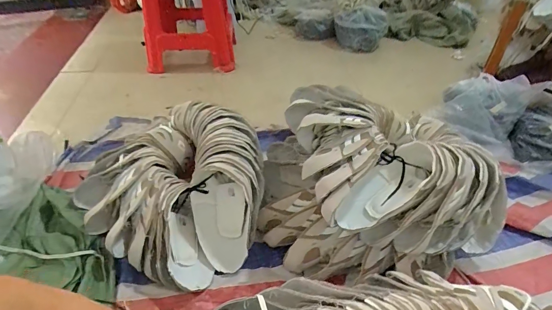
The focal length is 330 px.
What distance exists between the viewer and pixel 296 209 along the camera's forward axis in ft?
2.647

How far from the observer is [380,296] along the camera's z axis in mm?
506

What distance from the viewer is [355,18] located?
5.209 feet

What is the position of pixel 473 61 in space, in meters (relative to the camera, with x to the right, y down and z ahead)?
(0.914, -0.434, 1.542)

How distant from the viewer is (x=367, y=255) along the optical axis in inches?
27.98

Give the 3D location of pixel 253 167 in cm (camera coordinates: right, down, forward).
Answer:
(-5.5, 3.0, 81.5)

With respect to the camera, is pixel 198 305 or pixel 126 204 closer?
pixel 198 305

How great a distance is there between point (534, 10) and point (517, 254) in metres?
0.819

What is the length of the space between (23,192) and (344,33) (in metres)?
1.408

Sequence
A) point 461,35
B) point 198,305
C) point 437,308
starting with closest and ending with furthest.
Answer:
point 437,308 → point 198,305 → point 461,35

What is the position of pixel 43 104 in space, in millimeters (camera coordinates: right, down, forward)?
(-931, -203, 1334)

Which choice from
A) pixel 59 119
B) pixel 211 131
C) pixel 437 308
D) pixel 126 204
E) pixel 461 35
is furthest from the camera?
pixel 461 35

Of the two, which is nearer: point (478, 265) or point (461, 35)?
point (478, 265)

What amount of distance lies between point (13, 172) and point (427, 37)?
72.57 inches

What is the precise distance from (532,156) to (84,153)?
1.399m

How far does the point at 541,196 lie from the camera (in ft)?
3.197

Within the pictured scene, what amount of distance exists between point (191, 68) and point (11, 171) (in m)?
0.926

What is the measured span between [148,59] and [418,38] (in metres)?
1.405

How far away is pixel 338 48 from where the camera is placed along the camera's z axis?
163.2cm

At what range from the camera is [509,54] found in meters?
1.264

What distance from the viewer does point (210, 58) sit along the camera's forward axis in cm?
153.6

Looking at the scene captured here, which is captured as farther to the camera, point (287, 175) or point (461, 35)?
point (461, 35)

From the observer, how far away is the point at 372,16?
159.2 cm
